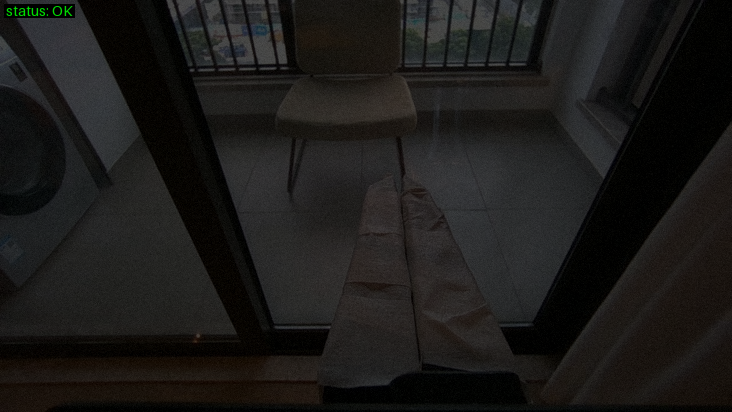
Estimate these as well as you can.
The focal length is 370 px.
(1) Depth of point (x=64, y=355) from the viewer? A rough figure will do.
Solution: around 116 centimeters
